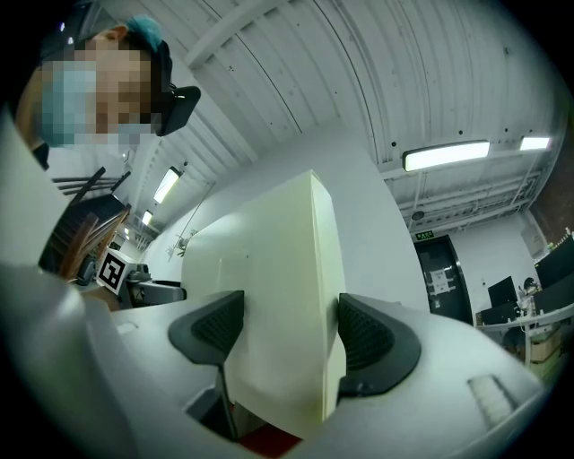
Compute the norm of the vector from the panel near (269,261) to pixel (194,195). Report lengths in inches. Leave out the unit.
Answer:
115.2
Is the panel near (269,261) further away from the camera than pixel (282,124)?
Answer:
no
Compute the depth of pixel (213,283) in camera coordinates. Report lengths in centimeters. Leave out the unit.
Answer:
12.0
